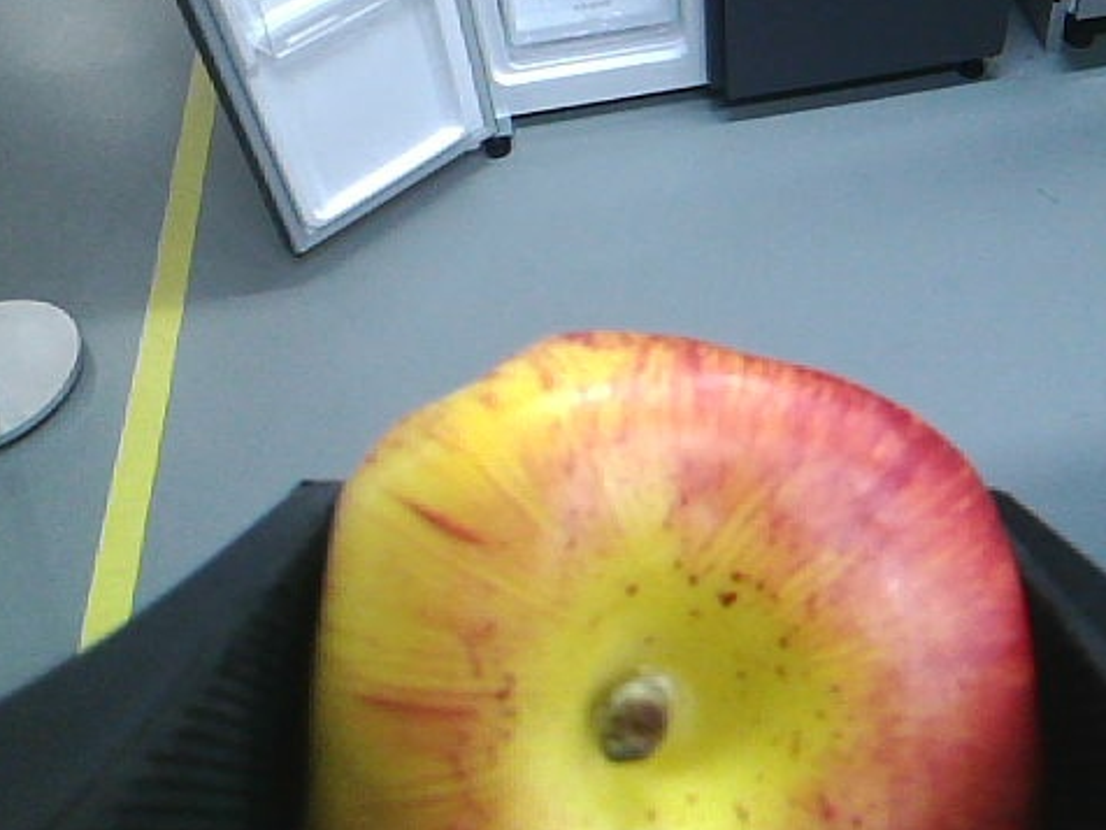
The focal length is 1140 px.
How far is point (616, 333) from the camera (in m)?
0.107
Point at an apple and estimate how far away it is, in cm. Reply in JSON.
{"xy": [674, 603], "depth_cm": 9.4}
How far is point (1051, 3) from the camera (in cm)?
191.8
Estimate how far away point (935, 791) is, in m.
0.089
